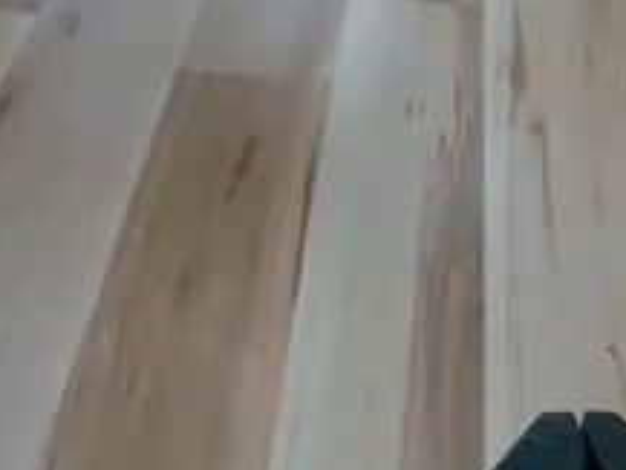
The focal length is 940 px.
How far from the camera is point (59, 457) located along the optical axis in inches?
7.65

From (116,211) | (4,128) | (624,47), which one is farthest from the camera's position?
(624,47)

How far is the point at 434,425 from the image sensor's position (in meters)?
0.20

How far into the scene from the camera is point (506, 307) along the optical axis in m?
0.22

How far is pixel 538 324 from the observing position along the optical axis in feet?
0.71

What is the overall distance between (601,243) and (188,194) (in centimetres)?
10.5

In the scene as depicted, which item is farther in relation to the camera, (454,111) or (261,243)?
(454,111)

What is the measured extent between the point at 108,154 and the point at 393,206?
0.07 m

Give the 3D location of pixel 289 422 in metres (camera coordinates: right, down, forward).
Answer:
(-0.004, 0.039, 0.198)

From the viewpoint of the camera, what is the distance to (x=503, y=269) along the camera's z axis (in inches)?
8.98

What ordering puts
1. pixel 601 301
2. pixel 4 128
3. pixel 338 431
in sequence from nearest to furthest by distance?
pixel 338 431
pixel 601 301
pixel 4 128

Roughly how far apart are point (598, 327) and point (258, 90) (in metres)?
0.12

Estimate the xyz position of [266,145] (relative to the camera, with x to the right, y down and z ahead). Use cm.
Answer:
(-1.1, -2.3, 25.9)

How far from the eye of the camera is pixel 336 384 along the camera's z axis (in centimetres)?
20.5

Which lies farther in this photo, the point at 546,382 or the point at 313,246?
the point at 313,246

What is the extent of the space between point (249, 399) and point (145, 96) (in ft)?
0.34

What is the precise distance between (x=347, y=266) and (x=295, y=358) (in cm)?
3.0

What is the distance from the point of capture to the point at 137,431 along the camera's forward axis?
0.20 m

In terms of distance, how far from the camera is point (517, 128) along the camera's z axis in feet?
0.87

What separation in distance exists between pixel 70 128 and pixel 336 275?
84 mm

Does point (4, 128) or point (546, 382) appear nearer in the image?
point (546, 382)

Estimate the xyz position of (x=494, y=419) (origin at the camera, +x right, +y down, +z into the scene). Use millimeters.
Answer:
(39, 40, 198)

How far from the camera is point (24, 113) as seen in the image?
26.6 centimetres
